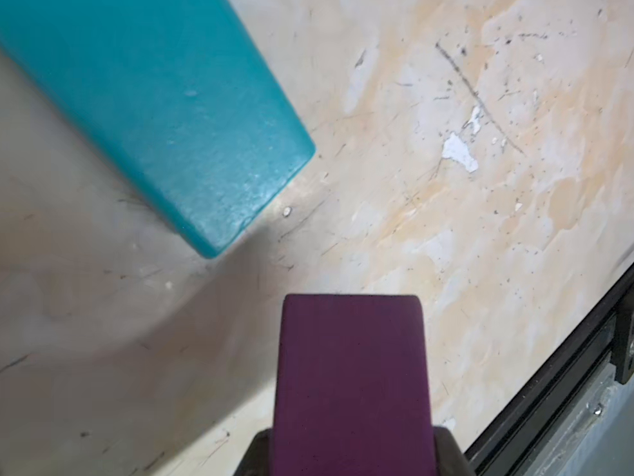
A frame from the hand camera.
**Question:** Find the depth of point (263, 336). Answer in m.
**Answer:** 0.111 m

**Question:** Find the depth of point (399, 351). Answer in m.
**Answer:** 0.085 m

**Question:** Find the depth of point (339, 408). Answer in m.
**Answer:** 0.081 m

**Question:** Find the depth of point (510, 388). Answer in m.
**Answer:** 0.213 m

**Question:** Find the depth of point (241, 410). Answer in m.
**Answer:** 0.114 m

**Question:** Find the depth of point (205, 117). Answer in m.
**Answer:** 0.071 m

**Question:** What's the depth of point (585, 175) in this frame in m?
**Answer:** 0.201 m

